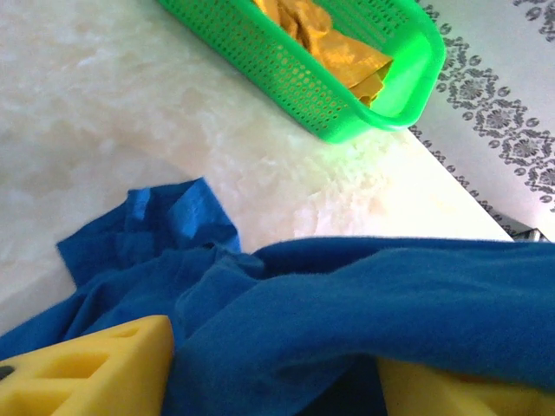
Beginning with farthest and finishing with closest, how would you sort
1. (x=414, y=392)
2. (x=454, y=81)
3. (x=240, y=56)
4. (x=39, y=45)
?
(x=454, y=81)
(x=240, y=56)
(x=39, y=45)
(x=414, y=392)

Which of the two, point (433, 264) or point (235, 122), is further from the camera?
point (235, 122)

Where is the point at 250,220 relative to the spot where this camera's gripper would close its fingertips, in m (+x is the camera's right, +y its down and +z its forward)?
(-0.022, -0.025, 0.244)

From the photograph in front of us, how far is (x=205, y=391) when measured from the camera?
3.03 inches

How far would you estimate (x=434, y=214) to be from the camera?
46.4 centimetres

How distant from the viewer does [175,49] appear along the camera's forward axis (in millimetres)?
378

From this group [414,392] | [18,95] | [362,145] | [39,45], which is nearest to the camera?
[414,392]

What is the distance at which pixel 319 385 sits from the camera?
0.242ft

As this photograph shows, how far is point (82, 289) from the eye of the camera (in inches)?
9.22

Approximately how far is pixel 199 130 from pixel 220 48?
0.108 meters

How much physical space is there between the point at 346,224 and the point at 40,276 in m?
0.293

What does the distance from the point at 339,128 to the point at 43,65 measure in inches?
11.63

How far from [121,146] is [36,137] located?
65mm

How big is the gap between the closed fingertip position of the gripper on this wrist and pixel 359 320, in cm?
3.6

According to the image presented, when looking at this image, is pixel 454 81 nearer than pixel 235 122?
No

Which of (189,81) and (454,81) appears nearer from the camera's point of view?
(189,81)

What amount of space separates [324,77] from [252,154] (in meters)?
0.108

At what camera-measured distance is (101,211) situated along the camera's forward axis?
0.922 feet

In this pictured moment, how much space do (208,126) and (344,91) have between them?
5.61 inches

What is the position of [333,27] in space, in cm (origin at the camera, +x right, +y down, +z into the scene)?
(9.2, -27.5, 50.7)

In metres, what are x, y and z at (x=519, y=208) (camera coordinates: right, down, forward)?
(0.407, -0.004, 0.556)

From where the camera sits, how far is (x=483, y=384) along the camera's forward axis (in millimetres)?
60

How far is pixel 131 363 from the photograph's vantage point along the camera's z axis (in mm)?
69

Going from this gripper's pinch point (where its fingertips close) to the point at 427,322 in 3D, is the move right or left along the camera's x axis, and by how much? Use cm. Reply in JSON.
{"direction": "right", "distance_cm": 2.6}

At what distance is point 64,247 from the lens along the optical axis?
254mm

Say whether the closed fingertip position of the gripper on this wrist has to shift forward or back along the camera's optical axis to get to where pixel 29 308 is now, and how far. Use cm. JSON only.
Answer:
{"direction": "forward", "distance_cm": 14.3}

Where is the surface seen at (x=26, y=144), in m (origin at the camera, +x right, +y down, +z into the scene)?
(-0.200, -0.054, 0.275)
